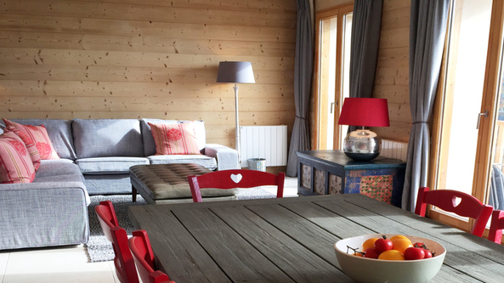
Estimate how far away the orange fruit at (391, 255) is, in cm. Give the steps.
Edge pixels: (378, 256), (404, 257)
Physical size ≈ 6.6 cm
Apparent size = √((404 - 378)² + (257 - 256)²) = 26 px
Focal length ≈ 520 px
Distance = focal length · physical size / apparent size = 520 · 6.6 / 26 = 132.0 cm
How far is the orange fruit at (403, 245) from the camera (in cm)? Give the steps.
Edge pixels: (392, 244), (412, 244)
Physical size ≈ 5.3 cm
Apparent size = 412 - 392 = 20 px
Distance = focal length · physical size / apparent size = 520 · 5.3 / 20 = 137.8 cm
